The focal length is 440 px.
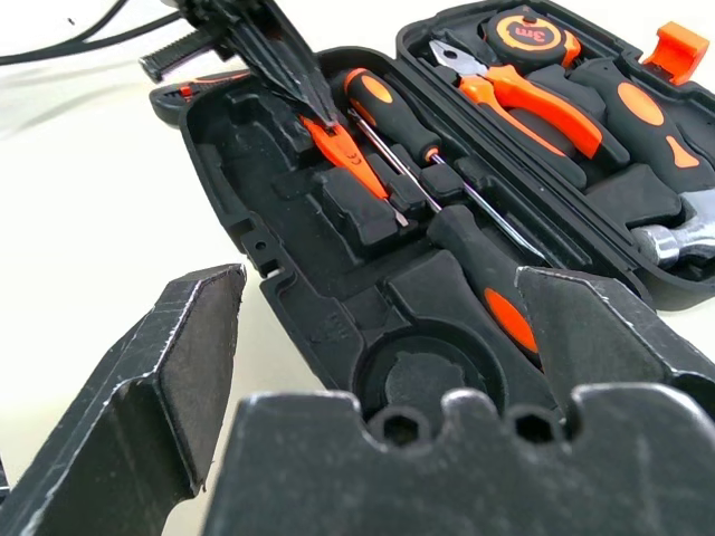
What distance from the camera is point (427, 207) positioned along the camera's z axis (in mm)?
225

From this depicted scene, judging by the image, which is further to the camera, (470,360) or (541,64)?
(541,64)

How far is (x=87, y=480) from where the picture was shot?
0.054 m

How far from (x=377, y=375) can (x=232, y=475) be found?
0.138 metres

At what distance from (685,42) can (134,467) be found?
35.4 cm

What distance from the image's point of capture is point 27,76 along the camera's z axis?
322 millimetres

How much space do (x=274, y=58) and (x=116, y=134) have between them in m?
0.130

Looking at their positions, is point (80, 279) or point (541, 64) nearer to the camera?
point (80, 279)

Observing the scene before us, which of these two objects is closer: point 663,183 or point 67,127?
point 663,183

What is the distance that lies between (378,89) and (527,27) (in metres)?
0.133

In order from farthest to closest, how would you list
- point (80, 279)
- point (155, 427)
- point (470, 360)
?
point (80, 279)
point (470, 360)
point (155, 427)

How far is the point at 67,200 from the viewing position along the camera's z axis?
0.258 meters

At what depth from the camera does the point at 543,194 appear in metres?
0.219

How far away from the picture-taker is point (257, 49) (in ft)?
0.762

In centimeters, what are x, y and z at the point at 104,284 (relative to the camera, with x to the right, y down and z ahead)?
(-12.8, 1.0, 22.7)

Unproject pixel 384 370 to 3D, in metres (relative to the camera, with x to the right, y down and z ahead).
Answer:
(0.013, 0.043, 0.181)

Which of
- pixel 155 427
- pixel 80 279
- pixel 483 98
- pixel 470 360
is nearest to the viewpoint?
pixel 155 427

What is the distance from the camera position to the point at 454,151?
247 mm

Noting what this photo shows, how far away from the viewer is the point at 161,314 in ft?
0.231

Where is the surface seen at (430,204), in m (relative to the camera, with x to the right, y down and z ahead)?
(0.040, -0.030, 0.225)

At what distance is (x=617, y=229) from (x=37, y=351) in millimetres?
280

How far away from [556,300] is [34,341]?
0.230m

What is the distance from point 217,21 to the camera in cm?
22.9
